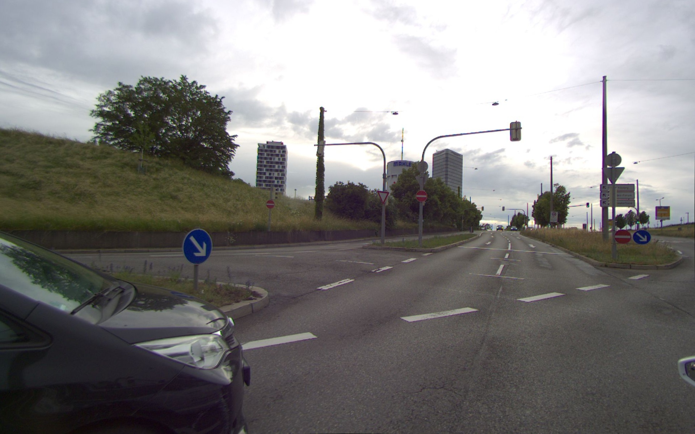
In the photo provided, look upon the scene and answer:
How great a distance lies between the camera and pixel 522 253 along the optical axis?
58.5 feet

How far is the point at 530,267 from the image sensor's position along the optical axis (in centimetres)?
1222

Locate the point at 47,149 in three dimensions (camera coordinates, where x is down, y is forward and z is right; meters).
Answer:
(-4.95, 26.21, -22.23)

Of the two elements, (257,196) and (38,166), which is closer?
(38,166)

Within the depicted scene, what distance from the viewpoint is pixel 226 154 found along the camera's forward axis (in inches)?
1531

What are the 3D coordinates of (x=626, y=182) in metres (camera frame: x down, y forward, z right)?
(-2.49, 24.72, 19.14)

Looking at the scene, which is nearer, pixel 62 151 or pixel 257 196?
pixel 62 151

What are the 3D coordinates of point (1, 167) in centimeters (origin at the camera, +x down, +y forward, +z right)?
(-301, 2146, -2101)

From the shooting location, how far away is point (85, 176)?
24.0 metres

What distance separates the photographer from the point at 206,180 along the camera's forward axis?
31.5 m

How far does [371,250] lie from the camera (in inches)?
630

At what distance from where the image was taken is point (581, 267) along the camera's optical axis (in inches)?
502

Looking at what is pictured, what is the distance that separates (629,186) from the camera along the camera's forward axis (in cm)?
2464

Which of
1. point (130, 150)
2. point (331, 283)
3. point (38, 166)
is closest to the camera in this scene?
point (331, 283)

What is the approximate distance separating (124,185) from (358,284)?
2290 cm

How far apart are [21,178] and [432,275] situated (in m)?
23.9

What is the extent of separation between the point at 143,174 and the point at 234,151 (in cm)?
1418

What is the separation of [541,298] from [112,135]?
4118cm

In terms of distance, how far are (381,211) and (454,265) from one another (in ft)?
98.0

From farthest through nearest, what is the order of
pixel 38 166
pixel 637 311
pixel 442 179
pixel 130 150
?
pixel 442 179
pixel 130 150
pixel 38 166
pixel 637 311

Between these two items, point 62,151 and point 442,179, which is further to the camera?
point 442,179

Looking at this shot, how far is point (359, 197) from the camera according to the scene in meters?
38.0

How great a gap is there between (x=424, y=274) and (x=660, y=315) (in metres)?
5.09
